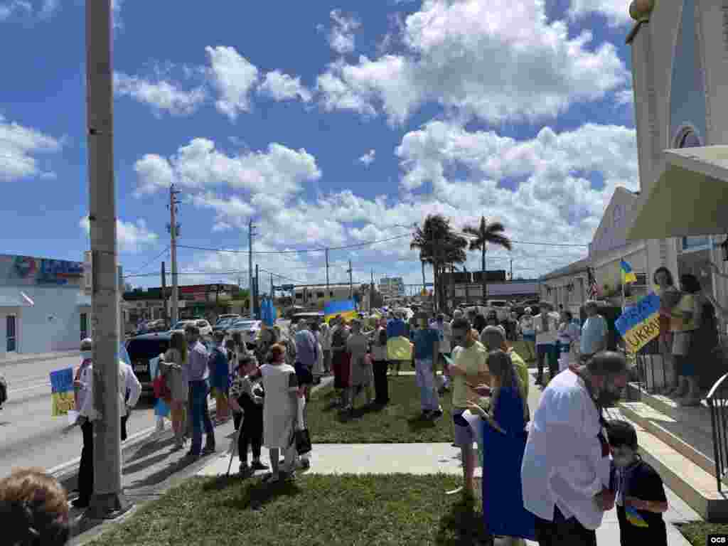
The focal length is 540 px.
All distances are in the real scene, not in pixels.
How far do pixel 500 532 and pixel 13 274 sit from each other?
125ft

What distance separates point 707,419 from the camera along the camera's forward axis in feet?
22.1

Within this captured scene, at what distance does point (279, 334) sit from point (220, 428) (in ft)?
6.88

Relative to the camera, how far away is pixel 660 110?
1227 centimetres

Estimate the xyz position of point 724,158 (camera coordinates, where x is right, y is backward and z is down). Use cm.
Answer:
(388, -586, -124)

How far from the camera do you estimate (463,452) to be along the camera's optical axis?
5.61 meters

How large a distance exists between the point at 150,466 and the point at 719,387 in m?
7.15

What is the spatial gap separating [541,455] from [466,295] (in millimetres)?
69610

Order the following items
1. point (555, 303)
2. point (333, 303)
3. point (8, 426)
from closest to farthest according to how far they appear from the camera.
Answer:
point (8, 426)
point (333, 303)
point (555, 303)

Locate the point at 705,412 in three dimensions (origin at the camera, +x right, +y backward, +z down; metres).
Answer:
(4.46, -7.10, 1.82)

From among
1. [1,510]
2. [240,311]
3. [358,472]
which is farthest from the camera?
[240,311]

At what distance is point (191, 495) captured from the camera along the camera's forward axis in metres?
6.21

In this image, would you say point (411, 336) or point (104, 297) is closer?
point (104, 297)

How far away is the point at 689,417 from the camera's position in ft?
23.1

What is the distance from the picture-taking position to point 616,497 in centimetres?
323

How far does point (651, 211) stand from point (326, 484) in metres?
6.30

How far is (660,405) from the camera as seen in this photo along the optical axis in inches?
323

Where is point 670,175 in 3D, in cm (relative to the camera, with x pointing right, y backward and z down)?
(424, -754, -135)

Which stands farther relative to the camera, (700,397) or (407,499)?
(700,397)

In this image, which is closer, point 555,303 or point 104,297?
point 104,297

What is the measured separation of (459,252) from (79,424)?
54511 mm

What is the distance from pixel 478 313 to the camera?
41.8 ft

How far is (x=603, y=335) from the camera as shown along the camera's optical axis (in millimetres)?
9781
